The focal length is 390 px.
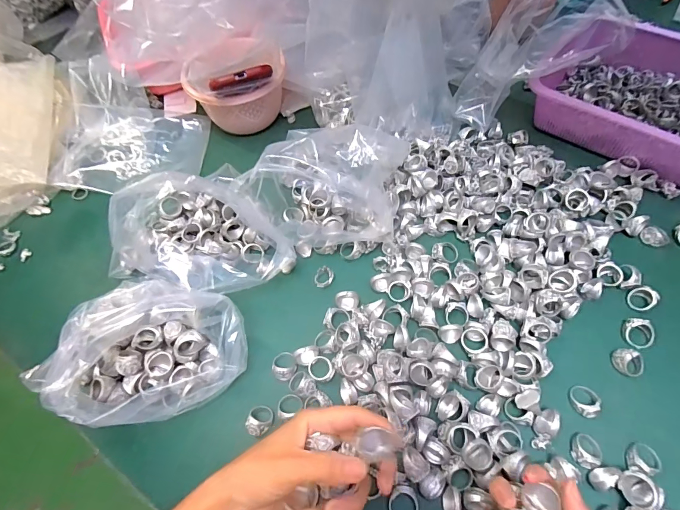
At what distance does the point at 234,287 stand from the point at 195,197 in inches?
5.94

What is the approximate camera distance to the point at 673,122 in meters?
0.506

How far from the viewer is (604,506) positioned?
32.4cm

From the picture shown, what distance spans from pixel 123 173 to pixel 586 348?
617mm

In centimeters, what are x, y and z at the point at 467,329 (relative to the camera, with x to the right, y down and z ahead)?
(13.3, 7.7, 40.1)

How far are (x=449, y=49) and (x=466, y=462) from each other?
24.00 inches

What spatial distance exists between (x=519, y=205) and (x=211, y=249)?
37.9cm

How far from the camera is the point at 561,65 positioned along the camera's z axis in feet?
1.571

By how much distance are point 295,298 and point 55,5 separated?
2.648ft

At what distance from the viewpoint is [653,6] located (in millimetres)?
721

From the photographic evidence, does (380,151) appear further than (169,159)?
No

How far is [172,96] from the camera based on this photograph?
0.656 meters

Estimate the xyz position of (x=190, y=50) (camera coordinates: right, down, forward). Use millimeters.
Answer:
(-221, -302, 569)

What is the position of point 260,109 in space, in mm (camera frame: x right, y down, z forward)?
(-114, -210, 553)

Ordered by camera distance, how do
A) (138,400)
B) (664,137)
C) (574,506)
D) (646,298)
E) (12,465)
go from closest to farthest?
(574,506)
(138,400)
(646,298)
(664,137)
(12,465)

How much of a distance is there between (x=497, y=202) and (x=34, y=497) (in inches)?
55.59

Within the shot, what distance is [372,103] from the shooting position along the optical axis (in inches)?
19.77

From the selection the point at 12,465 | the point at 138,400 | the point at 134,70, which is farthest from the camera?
the point at 12,465

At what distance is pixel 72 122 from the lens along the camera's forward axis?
60.2 cm

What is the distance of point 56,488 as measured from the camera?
108.6 centimetres

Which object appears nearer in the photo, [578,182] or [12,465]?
[578,182]

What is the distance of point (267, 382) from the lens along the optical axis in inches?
17.24
